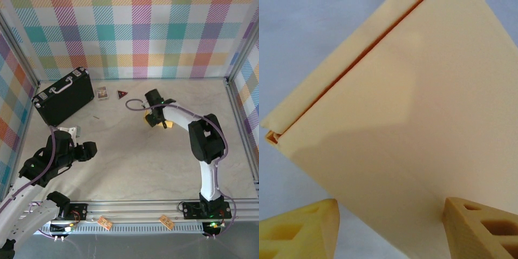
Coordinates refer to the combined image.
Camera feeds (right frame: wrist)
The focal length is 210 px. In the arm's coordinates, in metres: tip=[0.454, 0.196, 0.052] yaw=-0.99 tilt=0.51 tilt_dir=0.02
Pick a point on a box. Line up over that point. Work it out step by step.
Box: pixel (433, 108)
Spot straight below the gripper: (391, 210)
Offset right in the image ≈ 0.016 m
Offset up in the image ≈ 0.044 m
Image right, in the arm's axes = (cos(yaw), sin(yaw)) = (cos(-0.99), sin(-0.99)) = (0.549, -0.836)
Image up, in the arm's axes = (-sin(yaw), cos(yaw)) = (0.836, 0.549)
Move = offset right × image right + offset up × image up = 0.016 × (0.549, -0.836) + 0.044 × (0.836, 0.549) = (0.046, 0.011) m
Goal = tip + move = (0.454, 0.196) + (0.046, 0.011) = (0.500, 0.207) m
Length of the move = √(0.046² + 0.011²) = 0.047 m
Lined up already (within 0.02 m)? 0.047 ≥ 0.02, so no
